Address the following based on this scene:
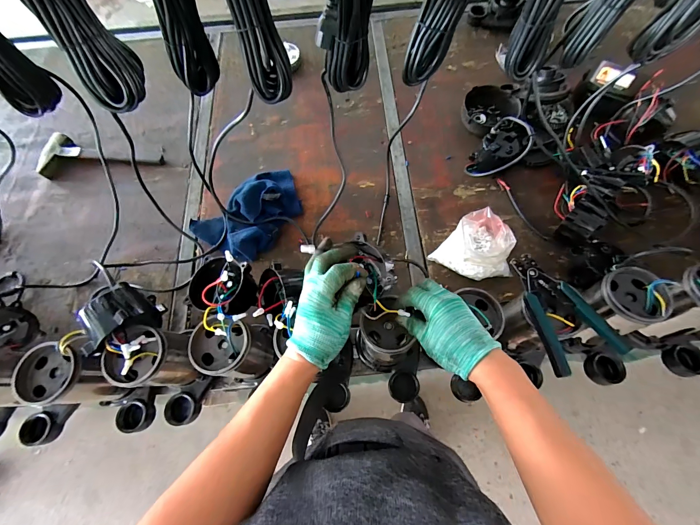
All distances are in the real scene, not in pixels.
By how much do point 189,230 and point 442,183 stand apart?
24.53 inches

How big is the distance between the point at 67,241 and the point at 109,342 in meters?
0.45

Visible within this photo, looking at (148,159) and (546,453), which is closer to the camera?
(546,453)

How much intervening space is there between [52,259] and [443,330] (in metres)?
0.89

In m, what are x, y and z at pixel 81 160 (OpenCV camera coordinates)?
(-0.723, -0.276, 0.860)

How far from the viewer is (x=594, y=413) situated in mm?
1246

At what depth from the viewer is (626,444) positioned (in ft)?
3.92

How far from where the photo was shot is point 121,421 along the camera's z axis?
23.11 inches

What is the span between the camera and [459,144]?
0.84 metres

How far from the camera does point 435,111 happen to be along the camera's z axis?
89.2cm

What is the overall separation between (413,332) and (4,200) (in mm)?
1034

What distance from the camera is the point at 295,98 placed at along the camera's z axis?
3.000 feet

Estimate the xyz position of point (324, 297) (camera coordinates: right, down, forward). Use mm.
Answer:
(-31, 42, 388)

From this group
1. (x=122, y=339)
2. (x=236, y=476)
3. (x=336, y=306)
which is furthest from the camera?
(x=122, y=339)

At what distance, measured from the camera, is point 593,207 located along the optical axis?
0.63 metres

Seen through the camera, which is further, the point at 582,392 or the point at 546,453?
the point at 582,392

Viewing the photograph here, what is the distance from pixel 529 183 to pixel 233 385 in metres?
0.81

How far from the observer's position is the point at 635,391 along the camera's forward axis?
1.20m

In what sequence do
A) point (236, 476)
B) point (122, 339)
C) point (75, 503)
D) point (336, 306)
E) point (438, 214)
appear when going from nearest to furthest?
point (236, 476), point (336, 306), point (122, 339), point (438, 214), point (75, 503)

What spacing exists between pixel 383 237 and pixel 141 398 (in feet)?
1.90

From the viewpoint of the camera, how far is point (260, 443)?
346 mm

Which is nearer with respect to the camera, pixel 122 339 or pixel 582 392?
pixel 122 339

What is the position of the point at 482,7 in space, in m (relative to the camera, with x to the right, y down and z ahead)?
(0.399, -0.768, 0.932)
